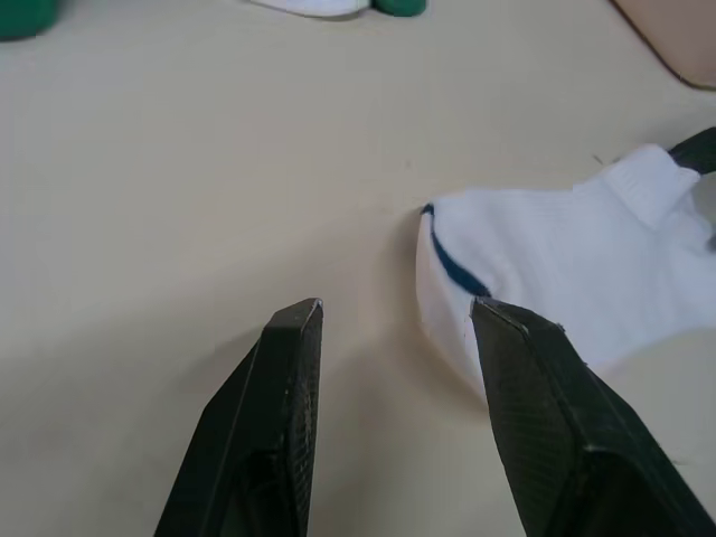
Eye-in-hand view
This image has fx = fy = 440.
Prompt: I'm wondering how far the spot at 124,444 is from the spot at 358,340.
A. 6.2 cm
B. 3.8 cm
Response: A

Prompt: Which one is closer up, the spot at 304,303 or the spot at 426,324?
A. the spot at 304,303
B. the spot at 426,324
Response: A

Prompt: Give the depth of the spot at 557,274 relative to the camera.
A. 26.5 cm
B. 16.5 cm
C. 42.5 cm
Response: B

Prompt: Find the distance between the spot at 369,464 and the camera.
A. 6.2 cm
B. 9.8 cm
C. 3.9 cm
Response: B

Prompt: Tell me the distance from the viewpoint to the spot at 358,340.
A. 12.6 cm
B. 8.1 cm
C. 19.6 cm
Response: A

